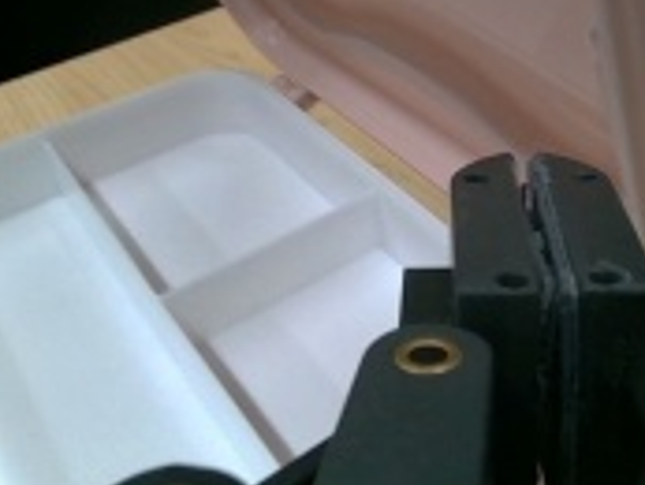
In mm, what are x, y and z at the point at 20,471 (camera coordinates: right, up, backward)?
(-77, -59, -235)

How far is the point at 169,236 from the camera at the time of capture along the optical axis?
29.9 cm

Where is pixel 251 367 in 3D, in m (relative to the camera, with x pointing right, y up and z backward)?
(-0.019, -0.036, -0.248)

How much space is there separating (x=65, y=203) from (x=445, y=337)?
0.266 m

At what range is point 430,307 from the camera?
0.087 meters

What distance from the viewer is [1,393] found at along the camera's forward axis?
0.257 meters

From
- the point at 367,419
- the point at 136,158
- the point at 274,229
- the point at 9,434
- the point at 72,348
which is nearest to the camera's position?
the point at 367,419

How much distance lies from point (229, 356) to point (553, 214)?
0.172 meters

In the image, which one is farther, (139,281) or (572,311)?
(139,281)

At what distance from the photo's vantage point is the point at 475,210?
3.67 inches

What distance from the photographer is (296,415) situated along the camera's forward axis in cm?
23.3

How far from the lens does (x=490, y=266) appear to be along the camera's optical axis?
8.1 cm

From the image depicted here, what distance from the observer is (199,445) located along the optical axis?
230mm

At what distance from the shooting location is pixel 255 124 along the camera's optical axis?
1.077 feet

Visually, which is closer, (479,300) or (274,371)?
(479,300)

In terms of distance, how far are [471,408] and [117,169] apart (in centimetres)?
28.2

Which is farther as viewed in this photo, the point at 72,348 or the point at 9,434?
the point at 72,348

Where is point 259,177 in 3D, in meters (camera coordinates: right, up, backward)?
(-0.023, 0.025, -0.316)

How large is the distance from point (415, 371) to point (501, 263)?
0.061 feet

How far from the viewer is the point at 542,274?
81 mm

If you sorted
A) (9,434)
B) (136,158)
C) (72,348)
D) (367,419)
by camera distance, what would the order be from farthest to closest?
(136,158), (72,348), (9,434), (367,419)

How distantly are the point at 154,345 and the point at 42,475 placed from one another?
0.151 ft
